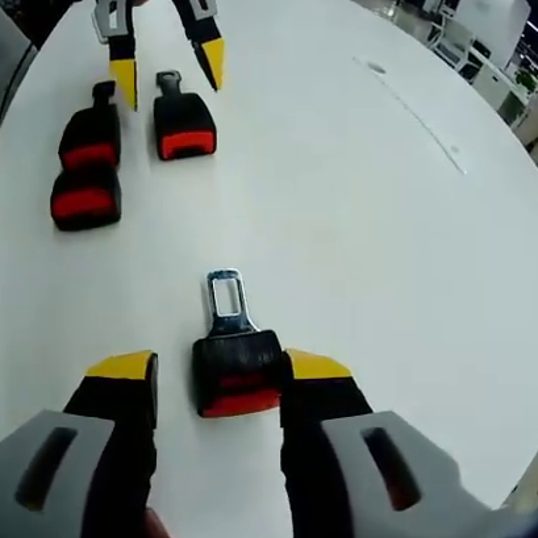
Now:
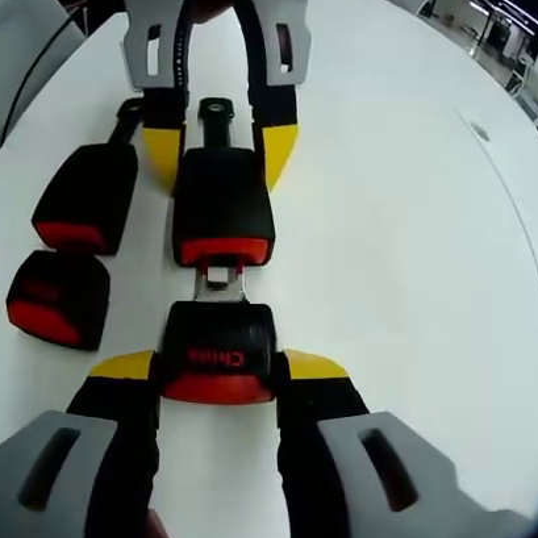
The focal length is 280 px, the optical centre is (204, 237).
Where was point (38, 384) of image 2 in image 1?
[73, 267]
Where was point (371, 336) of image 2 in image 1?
[302, 191]
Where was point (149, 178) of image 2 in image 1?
[128, 126]
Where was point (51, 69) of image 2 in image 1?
[20, 73]
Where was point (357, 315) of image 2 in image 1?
[287, 180]
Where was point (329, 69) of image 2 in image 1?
[246, 43]
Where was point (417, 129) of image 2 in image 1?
[322, 75]
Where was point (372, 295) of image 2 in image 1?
[296, 169]
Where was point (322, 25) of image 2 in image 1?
[240, 9]
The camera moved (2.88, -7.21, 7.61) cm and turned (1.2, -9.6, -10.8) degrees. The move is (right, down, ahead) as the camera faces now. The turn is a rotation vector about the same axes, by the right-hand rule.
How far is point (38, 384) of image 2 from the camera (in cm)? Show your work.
In image 1: (73, 267)
Lens distortion: too large to triangulate
Depth by eye ≈ 12.1 cm
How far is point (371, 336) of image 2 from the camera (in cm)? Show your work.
In image 1: (302, 191)
Lens distortion: too large to triangulate
Depth by eye ≈ 13.4 cm
